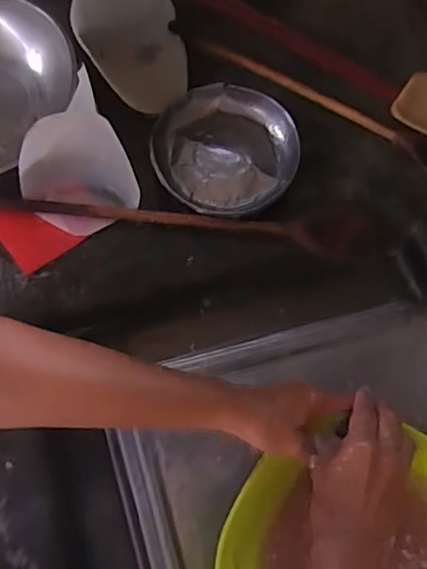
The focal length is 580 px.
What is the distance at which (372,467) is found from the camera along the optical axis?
432 mm

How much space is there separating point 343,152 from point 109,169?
0.253 meters

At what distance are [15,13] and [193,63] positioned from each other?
213 mm

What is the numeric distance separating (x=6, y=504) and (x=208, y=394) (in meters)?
0.229

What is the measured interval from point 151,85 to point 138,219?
0.218m

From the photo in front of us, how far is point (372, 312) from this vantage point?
2.091ft

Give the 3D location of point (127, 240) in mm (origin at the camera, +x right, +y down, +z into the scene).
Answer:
(-92, -47, 613)

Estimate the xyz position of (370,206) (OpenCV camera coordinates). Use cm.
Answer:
(16.9, -8.4, 62.8)

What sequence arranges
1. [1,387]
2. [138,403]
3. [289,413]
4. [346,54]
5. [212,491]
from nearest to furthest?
[1,387] → [138,403] → [289,413] → [212,491] → [346,54]

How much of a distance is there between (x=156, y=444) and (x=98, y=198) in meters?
0.261

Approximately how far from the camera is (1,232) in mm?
600

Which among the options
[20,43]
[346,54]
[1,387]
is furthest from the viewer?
[346,54]

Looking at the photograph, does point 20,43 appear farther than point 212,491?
Yes

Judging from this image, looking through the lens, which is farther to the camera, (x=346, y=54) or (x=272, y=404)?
(x=346, y=54)

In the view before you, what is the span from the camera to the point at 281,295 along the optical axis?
660 mm

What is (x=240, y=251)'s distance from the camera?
0.606 m

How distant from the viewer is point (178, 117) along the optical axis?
2.181 feet

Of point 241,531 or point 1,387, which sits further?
point 241,531

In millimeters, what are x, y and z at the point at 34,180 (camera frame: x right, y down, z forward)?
(-185, -107, 594)

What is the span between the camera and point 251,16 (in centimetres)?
71.6

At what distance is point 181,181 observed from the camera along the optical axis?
0.637 m

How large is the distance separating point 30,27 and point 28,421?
45.7 centimetres

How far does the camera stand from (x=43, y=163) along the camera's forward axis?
0.580 m
